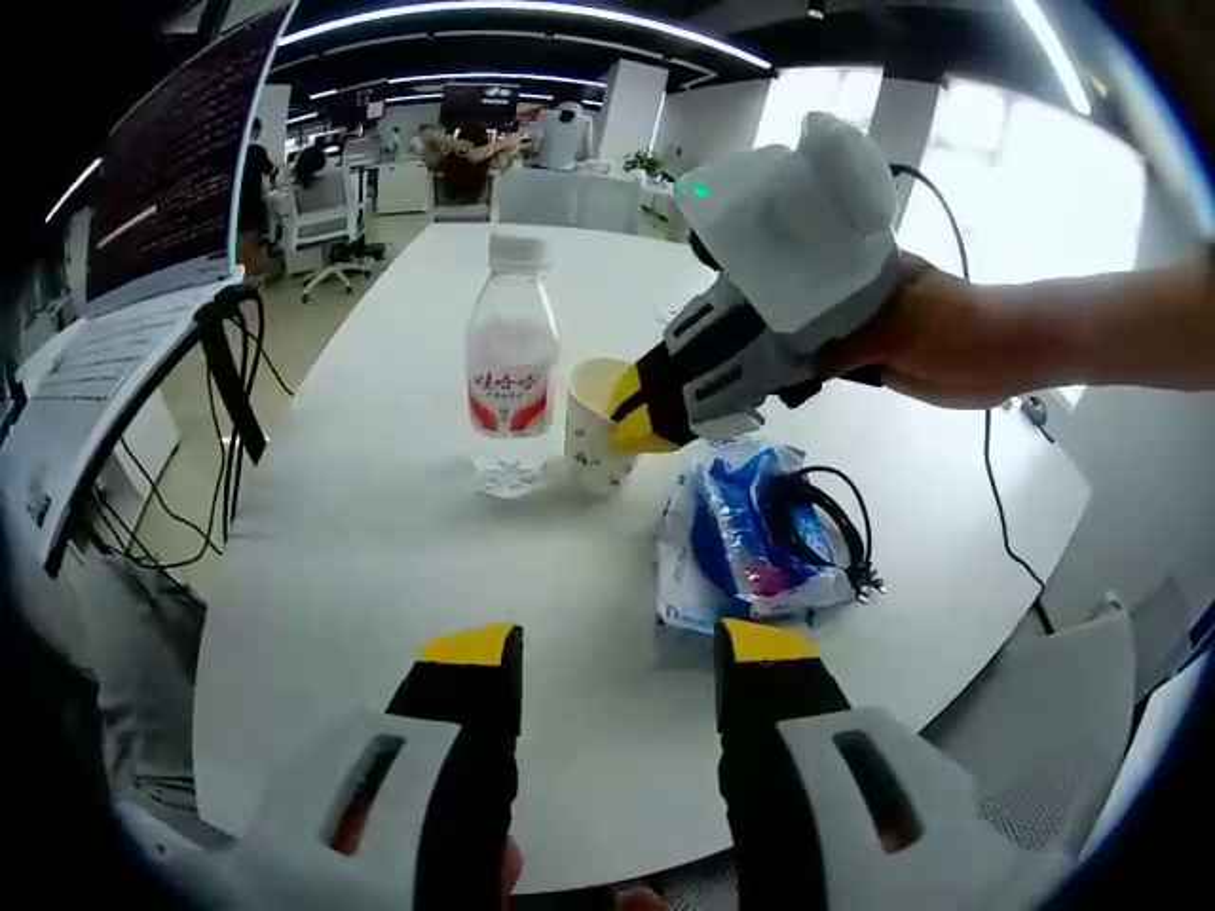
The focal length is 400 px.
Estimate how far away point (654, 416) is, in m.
0.201
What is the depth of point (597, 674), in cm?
19.3
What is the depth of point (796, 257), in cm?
10.8
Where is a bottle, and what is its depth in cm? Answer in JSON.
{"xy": [513, 346], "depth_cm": 19.5}
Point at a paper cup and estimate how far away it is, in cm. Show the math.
Location: (600, 469)
Opposite edges: (600, 359), (600, 492)
Apparent size = 492 - 359 = 133 px
Real size: about 9.3 cm
Depth = focal length * real size / apparent size = 400 * 9.3 / 133 = 28.0 cm
